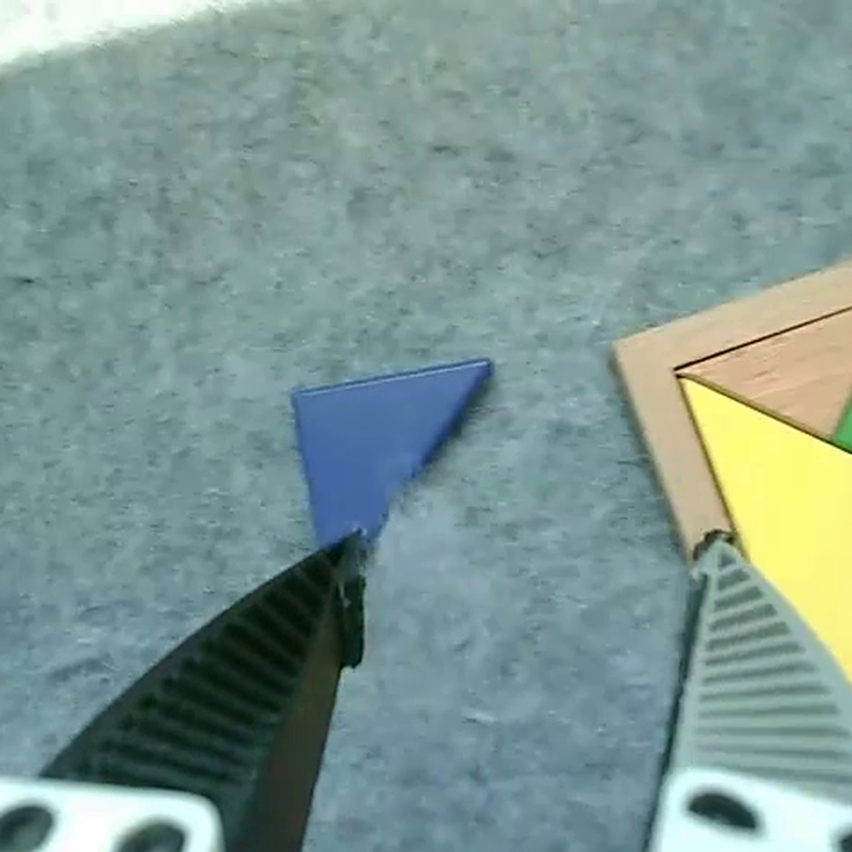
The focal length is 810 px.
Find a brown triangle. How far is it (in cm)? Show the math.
Pixel: (798, 375)
Edge pixels: (787, 332), (822, 435)
Apparent span = √((822 − 787)² + (435 − 332)²) = 109 px
Physical span ≈ 2.3 cm
Distance from the camera = focal length × physical span / apparent span = 810 × 2.3 / 109 = 17.1 cm
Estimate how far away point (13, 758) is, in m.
0.210
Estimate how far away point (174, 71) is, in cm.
20.3
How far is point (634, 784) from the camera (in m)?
0.187
